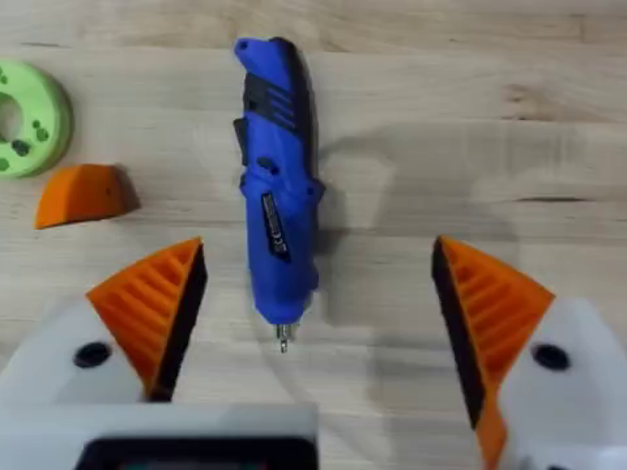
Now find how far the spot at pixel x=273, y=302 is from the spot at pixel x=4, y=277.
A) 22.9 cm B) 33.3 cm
A
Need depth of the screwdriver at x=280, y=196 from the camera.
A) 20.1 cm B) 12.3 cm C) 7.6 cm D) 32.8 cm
D
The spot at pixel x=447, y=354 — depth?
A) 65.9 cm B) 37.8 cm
B
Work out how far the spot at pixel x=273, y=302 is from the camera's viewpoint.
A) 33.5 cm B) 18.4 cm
A
